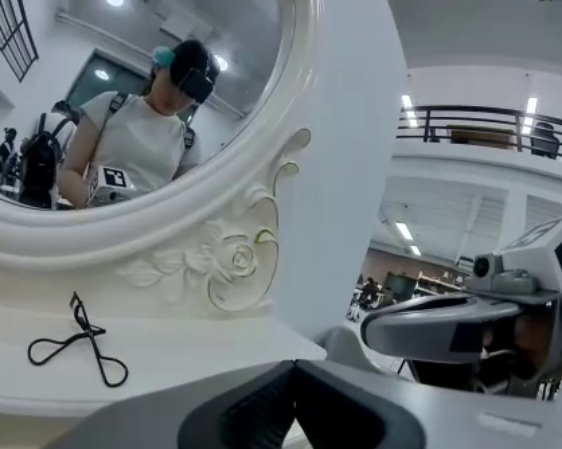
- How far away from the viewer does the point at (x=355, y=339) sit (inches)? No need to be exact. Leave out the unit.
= 24
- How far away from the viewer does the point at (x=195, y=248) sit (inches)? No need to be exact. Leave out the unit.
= 9
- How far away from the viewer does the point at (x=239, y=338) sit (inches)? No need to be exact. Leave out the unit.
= 9
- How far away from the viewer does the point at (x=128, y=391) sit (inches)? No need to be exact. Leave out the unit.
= 4
